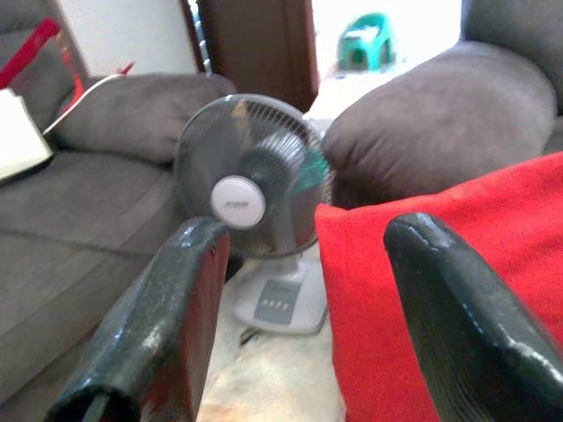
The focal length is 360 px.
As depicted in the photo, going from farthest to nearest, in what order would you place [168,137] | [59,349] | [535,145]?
[168,137], [59,349], [535,145]

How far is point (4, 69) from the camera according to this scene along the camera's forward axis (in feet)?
2.756

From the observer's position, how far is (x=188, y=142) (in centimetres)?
67.7

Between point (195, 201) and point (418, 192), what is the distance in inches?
16.69

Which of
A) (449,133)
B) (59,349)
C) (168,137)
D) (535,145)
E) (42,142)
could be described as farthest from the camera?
(42,142)

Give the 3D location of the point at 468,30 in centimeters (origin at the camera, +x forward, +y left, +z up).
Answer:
(82.3, -43.1, 41.3)

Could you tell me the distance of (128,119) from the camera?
2.620ft

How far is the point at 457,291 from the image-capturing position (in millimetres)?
65

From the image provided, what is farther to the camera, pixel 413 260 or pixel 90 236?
pixel 90 236

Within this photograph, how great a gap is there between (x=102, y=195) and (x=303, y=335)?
1.828ft

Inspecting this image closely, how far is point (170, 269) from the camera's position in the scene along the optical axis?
0.068 meters

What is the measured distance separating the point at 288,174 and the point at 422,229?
591mm

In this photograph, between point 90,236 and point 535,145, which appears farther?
point 90,236

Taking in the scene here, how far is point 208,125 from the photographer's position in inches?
25.78

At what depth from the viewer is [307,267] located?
3.188 ft

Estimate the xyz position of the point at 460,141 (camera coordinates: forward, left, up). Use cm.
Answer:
(42.3, -21.2, 8.0)

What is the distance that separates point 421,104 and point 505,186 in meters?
0.240

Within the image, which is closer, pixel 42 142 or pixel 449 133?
pixel 449 133

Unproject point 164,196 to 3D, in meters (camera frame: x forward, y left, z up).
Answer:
(0.742, 0.250, 0.023)

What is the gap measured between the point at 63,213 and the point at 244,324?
50.5 cm

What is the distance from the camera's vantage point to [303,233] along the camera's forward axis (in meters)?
0.714

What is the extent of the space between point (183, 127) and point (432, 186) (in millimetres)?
524

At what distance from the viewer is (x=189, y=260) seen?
7.0 cm
